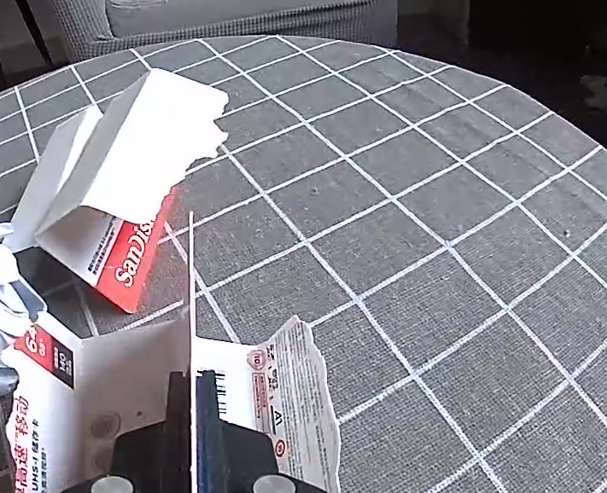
Distance of point (337, 445) relative to point (497, 10) (mm)?
1469
Range to point (419, 198) (mm)?
204
How far is point (304, 352) from point (283, 333) (mm)?
10
Is distance camera to point (387, 411) smaller than 330 mm? Write 1 for yes and 0 for no.
1
Between point (419, 198) and point (40, 45), what's the distance (mm)?
1584
Could you estimate how far point (497, 10) is from the camera (mm)?
1301
From where the camera is, is point (337, 445) the more distant one compared to point (283, 333)? Write 1 for yes and 0 for no.
0
